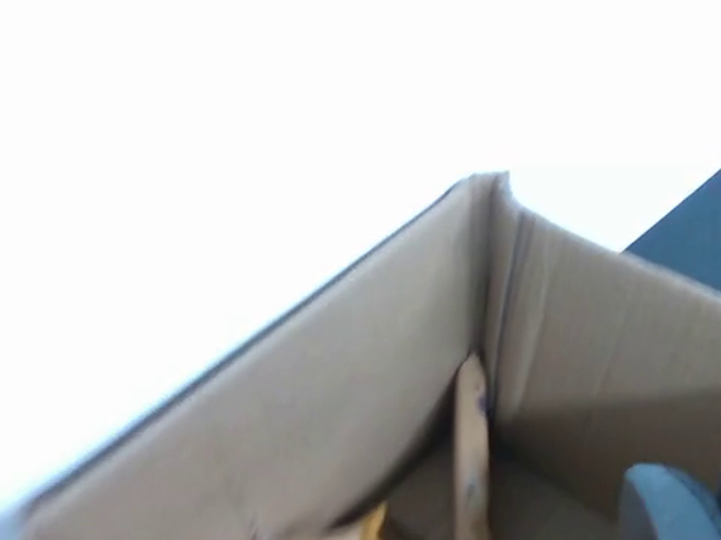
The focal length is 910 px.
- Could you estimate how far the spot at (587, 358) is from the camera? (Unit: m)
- 0.481 m.
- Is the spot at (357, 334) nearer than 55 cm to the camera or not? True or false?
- True.
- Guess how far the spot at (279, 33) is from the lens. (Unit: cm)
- 32.8 cm.
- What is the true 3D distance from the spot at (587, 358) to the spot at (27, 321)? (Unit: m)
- 0.293 m.
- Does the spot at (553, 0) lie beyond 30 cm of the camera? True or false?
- True.
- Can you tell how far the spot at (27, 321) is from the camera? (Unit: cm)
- 30.4 cm.
